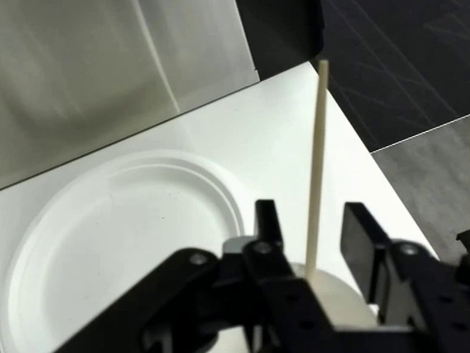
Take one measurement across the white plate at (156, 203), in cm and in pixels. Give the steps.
Physical span ≈ 21.8 cm
Edges: (0, 313), (220, 168)
Span in the image = √((220 − 0)² + (313 − 168)²) = 263 px
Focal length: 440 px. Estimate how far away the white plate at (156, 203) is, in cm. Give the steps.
Depth = focal length × physical span ÷ span in the image = 440 × 21.8 ÷ 263 = 36.5 cm
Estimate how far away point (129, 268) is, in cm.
36.9
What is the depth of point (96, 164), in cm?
45.5
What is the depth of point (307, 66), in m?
0.46
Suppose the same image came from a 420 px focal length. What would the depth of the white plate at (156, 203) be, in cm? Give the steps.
Depth = focal length × physical span ÷ span in the image = 420 × 21.8 ÷ 263 = 34.8 cm
